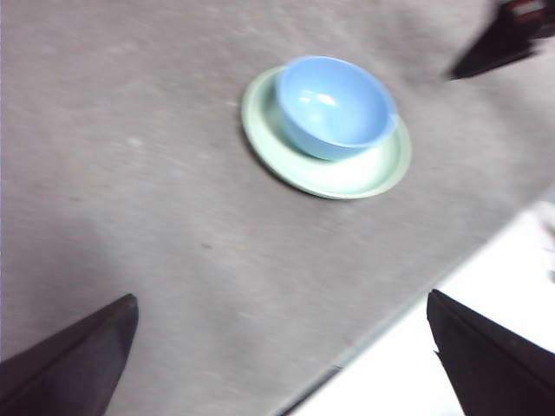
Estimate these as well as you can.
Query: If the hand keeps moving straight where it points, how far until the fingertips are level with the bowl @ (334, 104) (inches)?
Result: 15.5
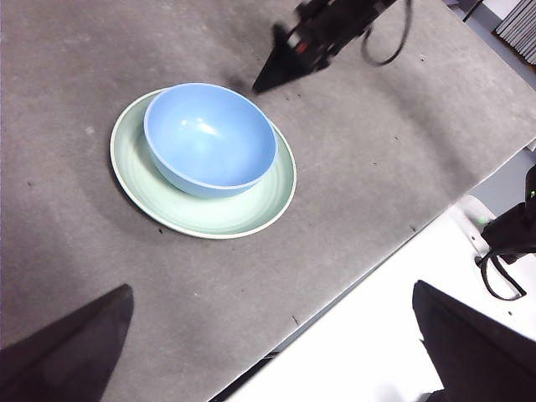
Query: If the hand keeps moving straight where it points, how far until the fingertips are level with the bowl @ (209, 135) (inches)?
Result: 13.3
